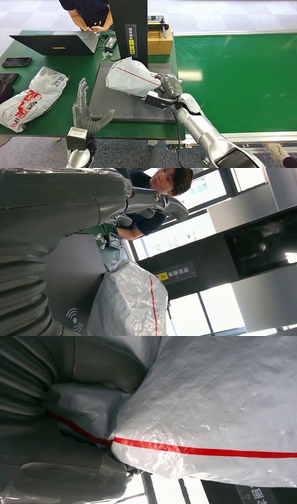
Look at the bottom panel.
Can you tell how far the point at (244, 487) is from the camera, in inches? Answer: 9.8 in
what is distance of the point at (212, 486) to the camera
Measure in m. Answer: 0.263 m
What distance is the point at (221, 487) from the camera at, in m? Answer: 0.259 m
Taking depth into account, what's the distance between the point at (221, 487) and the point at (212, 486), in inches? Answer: 0.6 in
